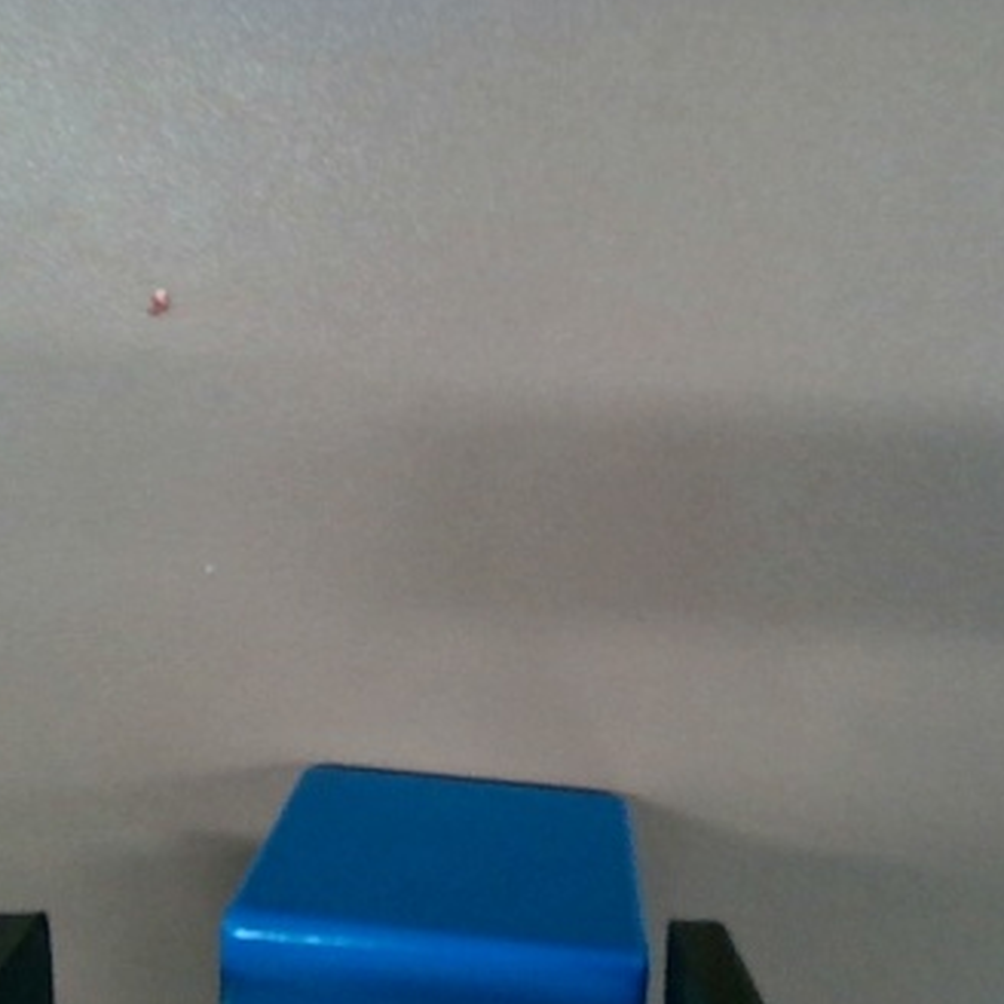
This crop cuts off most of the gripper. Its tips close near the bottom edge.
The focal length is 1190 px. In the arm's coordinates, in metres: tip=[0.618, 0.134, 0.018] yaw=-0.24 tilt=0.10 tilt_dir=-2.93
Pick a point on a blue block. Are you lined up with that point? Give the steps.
Blue block: pixel (436, 962)
Spot straight below the gripper: (370, 962)
Error right in the picture: about 0.011 m
Error up in the picture: about 0.014 m
Picture right, in the arm's axes = (cos(yaw), sin(yaw)) = (cos(-0.24), sin(-0.24)) = (0.971, -0.238)
Picture up, in the arm's axes = (-sin(yaw), cos(yaw)) = (0.238, 0.971)
Move = error right * picture right + error up * picture up = 0.011 * (0.971, -0.238) + 0.014 * (0.238, 0.971) = (0.014, 0.011) m
New position = tip + move = (0.618, 0.134) + (0.014, 0.011) = (0.632, 0.145) m
Length of the move = sqrt(0.014^2 + 0.011^2) = 0.018 m
Lined up (within 0.02 m)? 0.018 < 0.02, so yes
